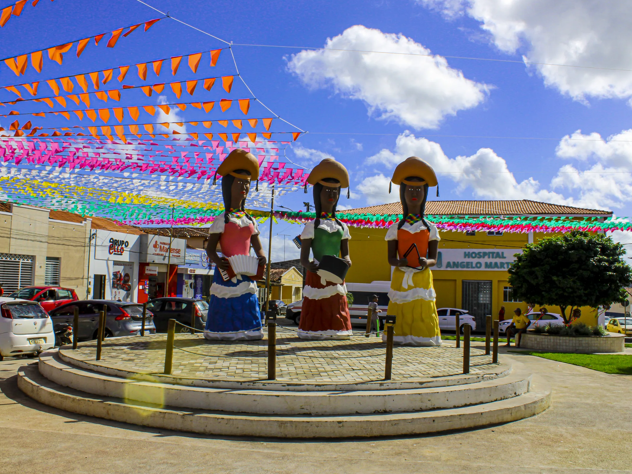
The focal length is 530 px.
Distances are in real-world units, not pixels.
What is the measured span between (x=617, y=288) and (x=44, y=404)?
56.9ft

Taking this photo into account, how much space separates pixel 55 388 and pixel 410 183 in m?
7.28

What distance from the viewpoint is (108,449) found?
5213 millimetres

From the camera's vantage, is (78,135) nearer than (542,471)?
No

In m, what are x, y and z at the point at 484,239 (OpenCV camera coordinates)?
(10.02, 0.14, 31.64)

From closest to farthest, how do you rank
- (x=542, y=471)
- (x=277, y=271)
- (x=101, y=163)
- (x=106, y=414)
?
(x=542, y=471) < (x=106, y=414) < (x=101, y=163) < (x=277, y=271)

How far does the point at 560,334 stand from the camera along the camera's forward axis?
17.4 meters

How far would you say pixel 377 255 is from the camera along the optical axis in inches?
1337

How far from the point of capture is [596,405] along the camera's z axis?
7.96 m

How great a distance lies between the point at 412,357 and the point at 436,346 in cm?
197

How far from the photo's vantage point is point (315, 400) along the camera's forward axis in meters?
5.93

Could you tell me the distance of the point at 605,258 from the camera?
17817 mm

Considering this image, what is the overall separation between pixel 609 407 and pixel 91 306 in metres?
12.1

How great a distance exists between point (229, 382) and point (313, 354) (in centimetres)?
247

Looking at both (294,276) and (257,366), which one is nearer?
(257,366)

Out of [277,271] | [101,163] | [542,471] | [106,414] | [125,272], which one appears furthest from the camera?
[277,271]

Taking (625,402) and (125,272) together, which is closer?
(625,402)

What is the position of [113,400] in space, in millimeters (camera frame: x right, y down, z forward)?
(-2475, 2002, 6493)

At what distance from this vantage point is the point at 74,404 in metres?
6.71

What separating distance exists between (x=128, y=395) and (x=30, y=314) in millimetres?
6251

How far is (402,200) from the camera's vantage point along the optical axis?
11.1 m

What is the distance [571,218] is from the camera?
19172 mm

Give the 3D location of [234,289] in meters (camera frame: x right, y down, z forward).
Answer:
(-1.54, 0.99, 9.96)
